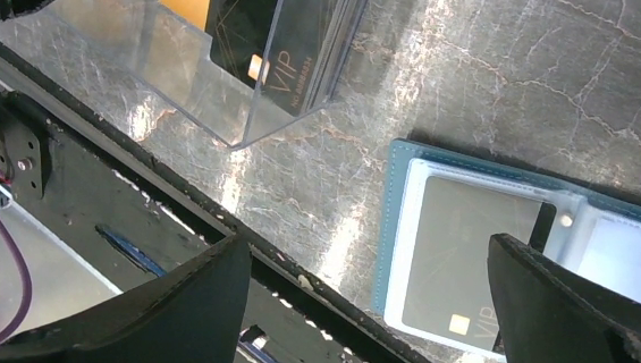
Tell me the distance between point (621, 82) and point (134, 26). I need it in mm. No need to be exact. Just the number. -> 259
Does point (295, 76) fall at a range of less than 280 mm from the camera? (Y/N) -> Y.
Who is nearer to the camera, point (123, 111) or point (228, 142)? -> point (228, 142)
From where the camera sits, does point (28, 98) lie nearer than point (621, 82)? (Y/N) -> N.
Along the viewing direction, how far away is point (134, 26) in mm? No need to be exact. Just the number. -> 298
